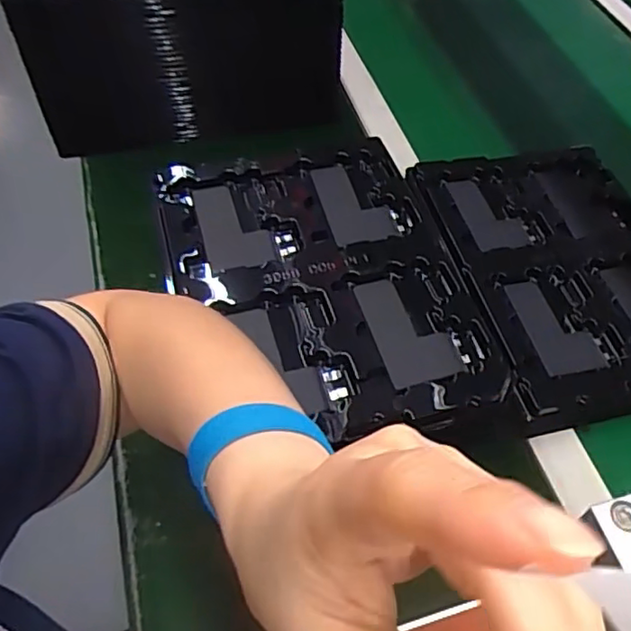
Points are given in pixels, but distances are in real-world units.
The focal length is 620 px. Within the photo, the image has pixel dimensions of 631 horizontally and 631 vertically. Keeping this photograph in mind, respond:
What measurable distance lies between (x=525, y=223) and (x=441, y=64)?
1.188 ft

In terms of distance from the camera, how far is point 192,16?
572 millimetres

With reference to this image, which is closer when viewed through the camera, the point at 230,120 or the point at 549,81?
the point at 230,120

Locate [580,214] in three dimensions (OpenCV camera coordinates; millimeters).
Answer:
(261, -99, 587)

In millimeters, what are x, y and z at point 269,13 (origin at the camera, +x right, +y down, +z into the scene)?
(-42, -289, 596)

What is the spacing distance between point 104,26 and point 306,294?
0.311m

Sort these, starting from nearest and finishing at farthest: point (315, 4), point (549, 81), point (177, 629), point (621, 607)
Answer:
point (621, 607), point (177, 629), point (315, 4), point (549, 81)

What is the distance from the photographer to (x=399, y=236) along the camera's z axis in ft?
1.677

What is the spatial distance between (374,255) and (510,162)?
23.2cm

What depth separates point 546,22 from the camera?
95.5cm

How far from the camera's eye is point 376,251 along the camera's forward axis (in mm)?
496

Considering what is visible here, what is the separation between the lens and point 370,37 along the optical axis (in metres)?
0.845

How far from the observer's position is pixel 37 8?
0.551 m

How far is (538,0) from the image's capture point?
961mm

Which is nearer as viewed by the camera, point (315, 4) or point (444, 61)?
point (315, 4)

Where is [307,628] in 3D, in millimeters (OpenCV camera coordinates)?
(-1, 80, 161)

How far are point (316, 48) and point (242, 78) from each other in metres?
0.082

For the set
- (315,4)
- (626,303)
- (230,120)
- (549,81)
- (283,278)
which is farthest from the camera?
(549,81)

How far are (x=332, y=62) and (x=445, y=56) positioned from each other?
10.25 inches

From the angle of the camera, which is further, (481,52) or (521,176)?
(481,52)

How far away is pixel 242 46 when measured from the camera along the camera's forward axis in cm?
60.8

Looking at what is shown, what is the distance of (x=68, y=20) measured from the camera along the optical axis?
557mm

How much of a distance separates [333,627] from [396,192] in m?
0.431
